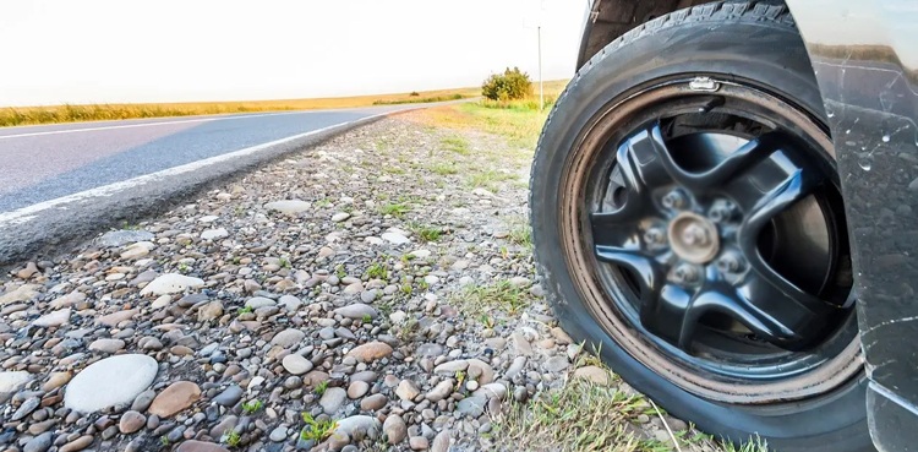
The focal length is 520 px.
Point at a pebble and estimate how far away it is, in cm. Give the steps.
Location: (110, 382)
Edges: (64, 402), (156, 364)
Apparent size = √((156 - 64)² + (402 - 364)²) = 100 px
Physical size ≈ 13.8 cm
Distance = focal length × physical size / apparent size = 520 × 13.8 / 100 = 71.8 cm
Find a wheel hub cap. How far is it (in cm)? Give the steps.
Location: (693, 238)
Edges: (673, 218), (714, 256)
Apparent size = √((714 - 673)² + (256 - 218)²) = 56 px
Physical size ≈ 7.0 cm
Distance = focal length × physical size / apparent size = 520 × 7.0 / 56 = 65.0 cm
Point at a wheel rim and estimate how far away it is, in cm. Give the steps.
Location: (714, 240)
Edges: (626, 98), (812, 395)
Apparent size = √((812 - 626)² + (395 - 98)²) = 350 px
Physical size ≈ 44.8 cm
Distance = focal length × physical size / apparent size = 520 × 44.8 / 350 = 66.6 cm
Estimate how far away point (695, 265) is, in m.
0.660
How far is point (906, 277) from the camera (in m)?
0.481
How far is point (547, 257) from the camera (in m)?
0.827
